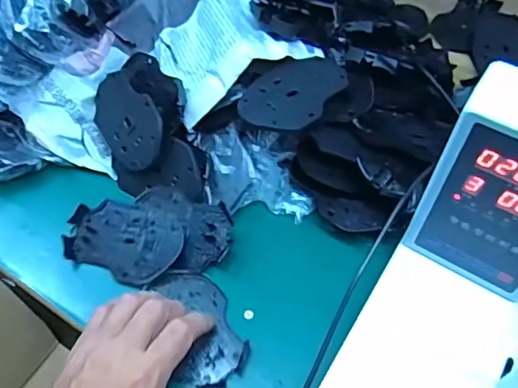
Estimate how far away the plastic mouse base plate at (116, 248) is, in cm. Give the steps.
Endpoints: (69, 219), (175, 261)
Actual size ~ 10.9 cm
Apparent size = sqrt((175 - 69)**2 + (261 - 219)**2) = 114 px
Focal length ~ 500 px
Distance = focal length * actual size / apparent size = 500 * 10.9 / 114 = 47.8 cm
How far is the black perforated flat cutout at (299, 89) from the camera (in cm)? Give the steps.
Endpoints: (250, 123), (338, 64)
Actual size ~ 9.9 cm
Apparent size = sqrt((338 - 250)**2 + (123 - 64)**2) = 106 px
Distance = focal length * actual size / apparent size = 500 * 9.9 / 106 = 46.7 cm
